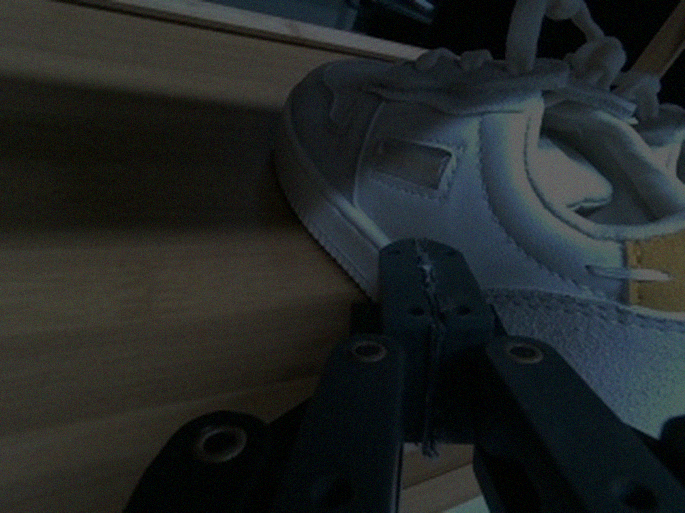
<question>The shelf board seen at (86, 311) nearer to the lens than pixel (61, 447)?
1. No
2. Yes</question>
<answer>1. No</answer>
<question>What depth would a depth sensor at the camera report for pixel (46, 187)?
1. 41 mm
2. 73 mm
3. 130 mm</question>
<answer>3. 130 mm</answer>
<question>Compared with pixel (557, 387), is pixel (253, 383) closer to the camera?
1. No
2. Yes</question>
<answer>1. No</answer>
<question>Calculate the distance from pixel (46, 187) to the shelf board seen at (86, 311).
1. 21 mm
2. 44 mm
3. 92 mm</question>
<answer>2. 44 mm</answer>
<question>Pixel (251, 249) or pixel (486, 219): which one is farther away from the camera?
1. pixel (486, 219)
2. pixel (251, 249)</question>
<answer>2. pixel (251, 249)</answer>
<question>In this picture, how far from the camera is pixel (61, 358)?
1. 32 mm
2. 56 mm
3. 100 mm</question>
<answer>3. 100 mm</answer>
